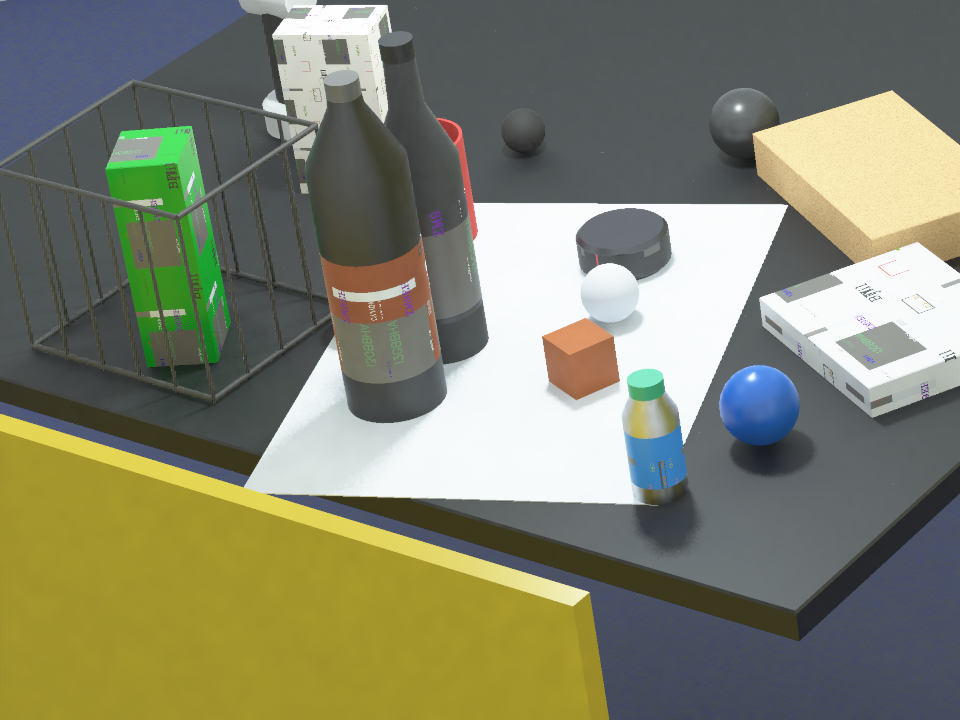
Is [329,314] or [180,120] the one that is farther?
[180,120]

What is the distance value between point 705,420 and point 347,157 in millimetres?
376

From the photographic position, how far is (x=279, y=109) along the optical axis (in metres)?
3.920

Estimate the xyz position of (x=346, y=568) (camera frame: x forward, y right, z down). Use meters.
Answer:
(2.965, -0.100, 0.156)

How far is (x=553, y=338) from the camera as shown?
342.0cm

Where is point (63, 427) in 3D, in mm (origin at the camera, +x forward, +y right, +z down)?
(4832, -507, 82)

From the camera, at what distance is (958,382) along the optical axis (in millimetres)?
3342

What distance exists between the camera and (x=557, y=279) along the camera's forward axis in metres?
3.606

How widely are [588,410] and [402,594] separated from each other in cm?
49.9

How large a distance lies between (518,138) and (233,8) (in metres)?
2.092

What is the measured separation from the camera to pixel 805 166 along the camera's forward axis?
3.633 metres

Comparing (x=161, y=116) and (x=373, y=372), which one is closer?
(x=373, y=372)

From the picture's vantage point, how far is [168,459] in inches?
186.18

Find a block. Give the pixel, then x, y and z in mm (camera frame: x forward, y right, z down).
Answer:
(581, 358), at (3399, 87, -1)

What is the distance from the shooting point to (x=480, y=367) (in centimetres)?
348.6

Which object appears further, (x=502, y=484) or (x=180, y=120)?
(x=180, y=120)

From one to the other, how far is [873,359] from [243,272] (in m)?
0.658

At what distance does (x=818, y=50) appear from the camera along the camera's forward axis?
3.943m

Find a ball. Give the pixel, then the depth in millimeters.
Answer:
(609, 293), 3489 millimeters
